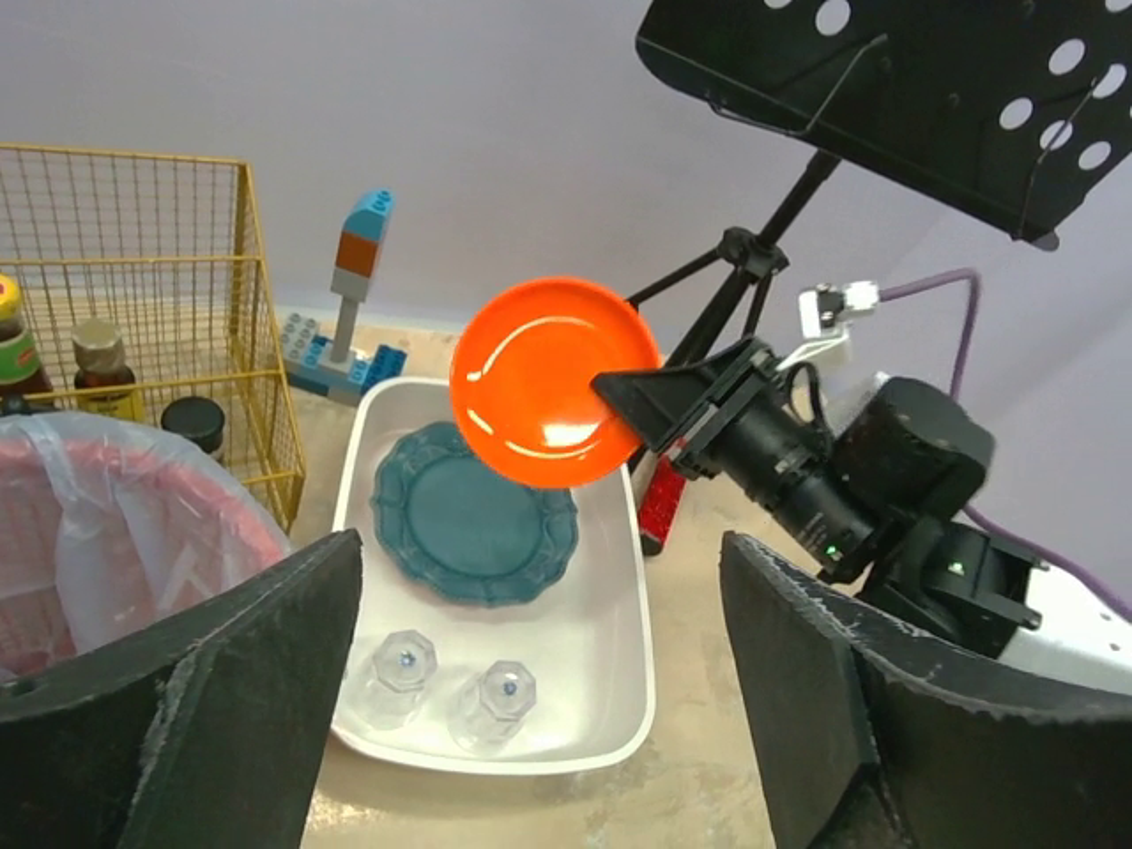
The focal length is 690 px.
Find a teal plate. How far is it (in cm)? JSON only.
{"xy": [489, 540], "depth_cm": 66.3}
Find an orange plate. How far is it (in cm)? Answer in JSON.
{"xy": [533, 420], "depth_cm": 50.4}
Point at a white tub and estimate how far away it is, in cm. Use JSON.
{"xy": [584, 637], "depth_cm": 66.0}
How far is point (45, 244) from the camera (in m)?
0.662
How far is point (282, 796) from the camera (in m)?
0.106
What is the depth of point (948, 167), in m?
0.529
